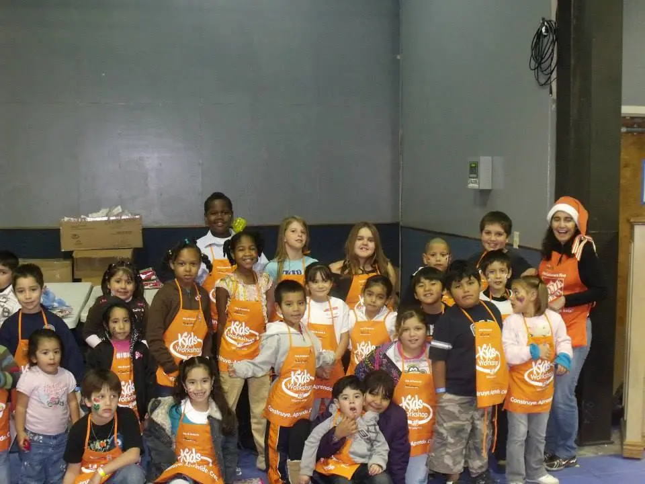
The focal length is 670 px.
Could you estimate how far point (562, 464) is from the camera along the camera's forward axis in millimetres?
4023

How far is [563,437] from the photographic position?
4062 millimetres

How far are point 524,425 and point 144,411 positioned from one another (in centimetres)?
209

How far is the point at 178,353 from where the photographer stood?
375 cm

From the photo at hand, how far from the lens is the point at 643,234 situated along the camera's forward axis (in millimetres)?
4184

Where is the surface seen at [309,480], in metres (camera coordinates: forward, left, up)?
(3.33, 0.07, -1.19)

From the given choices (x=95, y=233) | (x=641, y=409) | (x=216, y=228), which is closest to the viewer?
(x=641, y=409)

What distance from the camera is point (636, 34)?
490cm

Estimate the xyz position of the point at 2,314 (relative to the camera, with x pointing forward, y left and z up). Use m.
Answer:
(3.99, 1.91, -0.43)

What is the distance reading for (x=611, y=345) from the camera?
14.3ft

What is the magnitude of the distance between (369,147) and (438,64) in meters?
1.39

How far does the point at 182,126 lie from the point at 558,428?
5.17 metres

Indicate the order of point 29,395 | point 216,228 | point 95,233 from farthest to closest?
point 95,233, point 216,228, point 29,395

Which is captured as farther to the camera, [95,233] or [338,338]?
[95,233]

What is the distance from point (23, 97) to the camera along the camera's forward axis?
7238 millimetres

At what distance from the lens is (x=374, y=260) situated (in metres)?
4.26

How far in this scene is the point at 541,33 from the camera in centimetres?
473

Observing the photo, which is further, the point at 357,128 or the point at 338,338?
the point at 357,128

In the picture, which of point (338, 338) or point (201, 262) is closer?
point (338, 338)

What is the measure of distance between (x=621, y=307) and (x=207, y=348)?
3.19m

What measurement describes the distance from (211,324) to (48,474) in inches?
45.8

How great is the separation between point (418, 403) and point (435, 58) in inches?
174

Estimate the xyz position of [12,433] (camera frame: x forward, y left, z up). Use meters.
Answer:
(3.64, 1.69, -1.04)
